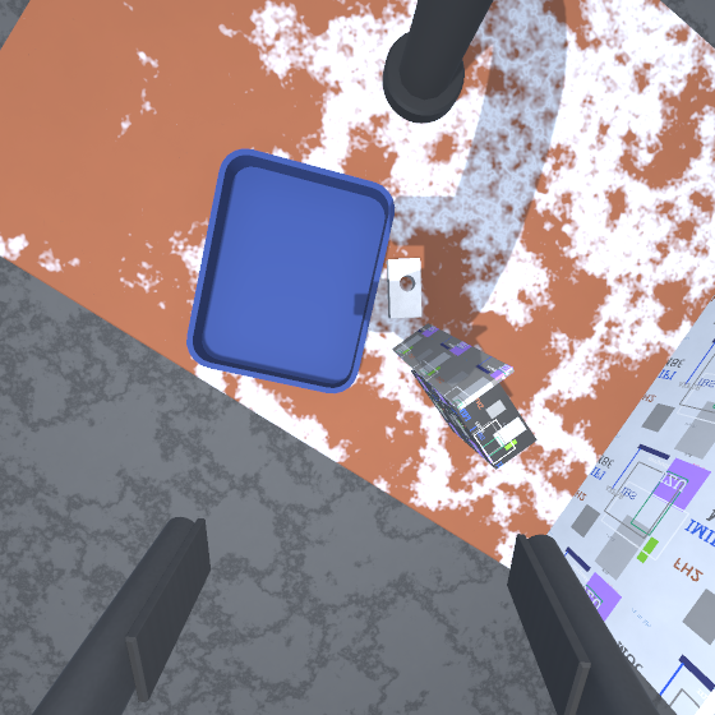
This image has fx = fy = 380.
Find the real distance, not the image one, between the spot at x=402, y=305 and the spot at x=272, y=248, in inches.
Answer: 6.5 in
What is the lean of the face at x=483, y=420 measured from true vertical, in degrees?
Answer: 90°
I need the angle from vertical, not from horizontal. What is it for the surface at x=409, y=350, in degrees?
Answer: 14°
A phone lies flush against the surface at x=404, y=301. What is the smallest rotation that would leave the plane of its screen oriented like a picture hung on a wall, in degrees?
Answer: 90°
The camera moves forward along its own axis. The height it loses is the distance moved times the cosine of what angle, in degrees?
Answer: 7°
